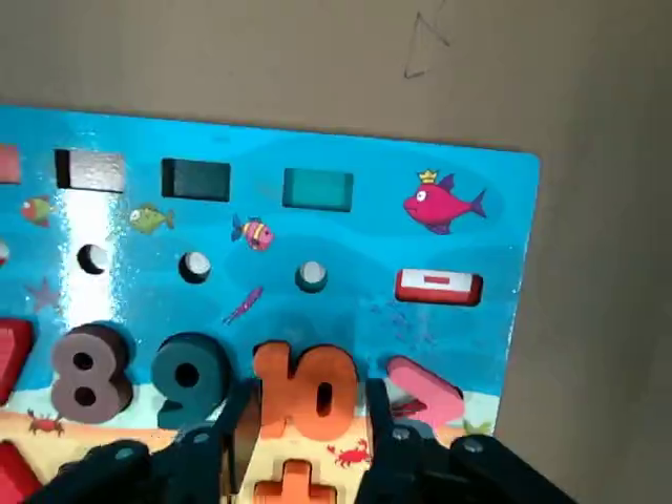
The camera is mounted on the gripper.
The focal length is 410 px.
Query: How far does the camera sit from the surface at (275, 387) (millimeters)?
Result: roughly 161 mm
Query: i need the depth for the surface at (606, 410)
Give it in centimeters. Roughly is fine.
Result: roughly 17 cm
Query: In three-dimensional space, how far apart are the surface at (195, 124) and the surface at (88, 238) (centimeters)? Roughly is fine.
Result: roughly 6 cm
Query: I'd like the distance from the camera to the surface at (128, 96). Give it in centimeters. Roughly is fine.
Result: roughly 15 cm
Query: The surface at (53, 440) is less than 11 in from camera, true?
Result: yes
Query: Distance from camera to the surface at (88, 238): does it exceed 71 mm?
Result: yes
